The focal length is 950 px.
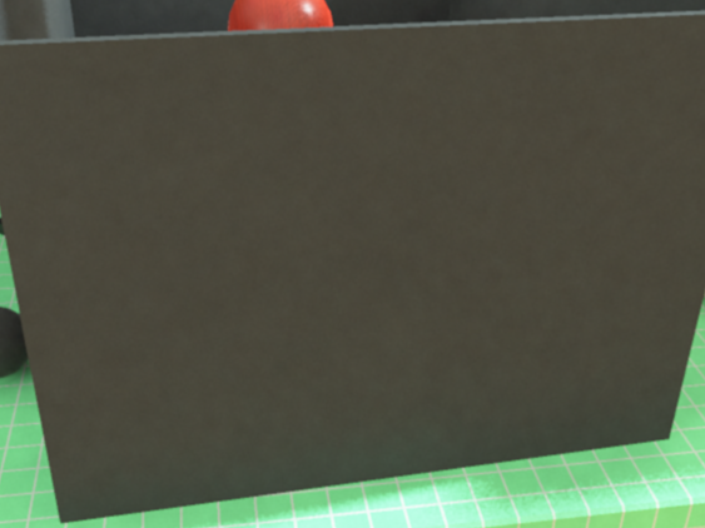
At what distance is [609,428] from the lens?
18.56 inches

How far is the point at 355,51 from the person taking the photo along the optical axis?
1.134 feet

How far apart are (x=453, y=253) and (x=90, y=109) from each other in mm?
157

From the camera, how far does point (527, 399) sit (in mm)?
450

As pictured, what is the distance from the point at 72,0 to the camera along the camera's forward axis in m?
0.696

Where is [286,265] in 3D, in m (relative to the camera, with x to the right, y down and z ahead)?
(-0.027, 0.001, 0.385)

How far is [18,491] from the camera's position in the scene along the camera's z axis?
0.446m

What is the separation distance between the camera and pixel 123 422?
1.337 feet

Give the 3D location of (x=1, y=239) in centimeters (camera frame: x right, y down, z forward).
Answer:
(-24.0, -1.7, 65.1)

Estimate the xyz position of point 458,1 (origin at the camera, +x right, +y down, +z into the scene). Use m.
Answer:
(0.082, -0.203, 0.735)

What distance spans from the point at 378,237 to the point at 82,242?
0.382ft

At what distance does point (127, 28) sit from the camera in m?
0.715

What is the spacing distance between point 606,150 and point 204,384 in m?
0.195

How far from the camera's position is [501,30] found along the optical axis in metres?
0.353

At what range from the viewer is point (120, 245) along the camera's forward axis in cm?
36.5
